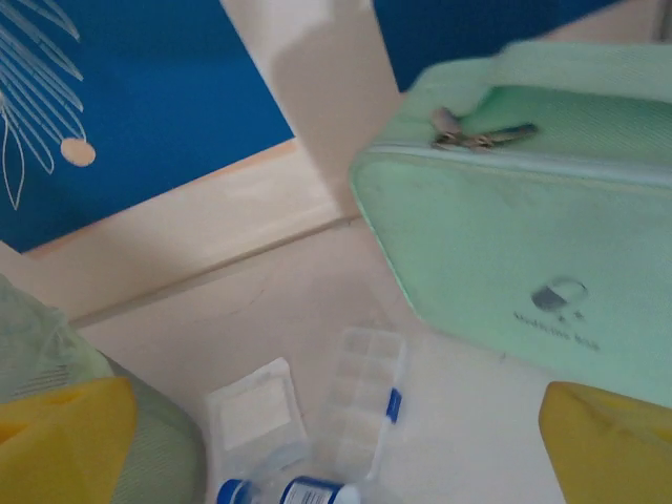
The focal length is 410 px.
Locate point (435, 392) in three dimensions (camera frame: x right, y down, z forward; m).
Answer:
(0.086, 0.119, 0.351)

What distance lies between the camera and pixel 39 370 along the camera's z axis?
252 millimetres

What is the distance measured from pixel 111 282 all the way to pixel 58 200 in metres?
0.158

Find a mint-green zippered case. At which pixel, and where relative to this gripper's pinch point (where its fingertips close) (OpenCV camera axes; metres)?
[525,263], offset (0.103, -0.028, 0.130)

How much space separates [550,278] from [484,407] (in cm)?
15.3

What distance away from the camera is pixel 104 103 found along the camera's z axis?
415 mm

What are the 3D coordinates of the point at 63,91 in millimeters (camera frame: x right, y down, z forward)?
(-267, -158, 403)

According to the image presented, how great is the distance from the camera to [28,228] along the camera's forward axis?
1.714 feet

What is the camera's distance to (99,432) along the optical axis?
0.264 ft

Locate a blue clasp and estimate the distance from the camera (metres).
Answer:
[394,405], 0.348 metres

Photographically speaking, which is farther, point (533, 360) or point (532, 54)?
point (533, 360)

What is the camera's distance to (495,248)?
0.228m

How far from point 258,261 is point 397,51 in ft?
0.980

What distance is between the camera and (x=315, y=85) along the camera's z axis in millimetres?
422

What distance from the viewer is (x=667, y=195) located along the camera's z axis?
0.478ft

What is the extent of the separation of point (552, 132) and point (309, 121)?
319 mm

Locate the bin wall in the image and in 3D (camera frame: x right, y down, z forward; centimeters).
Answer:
(42, 352), at (-18.5, 6.4, 25.9)

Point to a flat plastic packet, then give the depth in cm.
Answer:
(250, 412), 40.3 cm

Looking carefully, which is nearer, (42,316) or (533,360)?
(42,316)

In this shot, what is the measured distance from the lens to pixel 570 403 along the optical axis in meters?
0.083

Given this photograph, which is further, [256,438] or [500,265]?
[256,438]
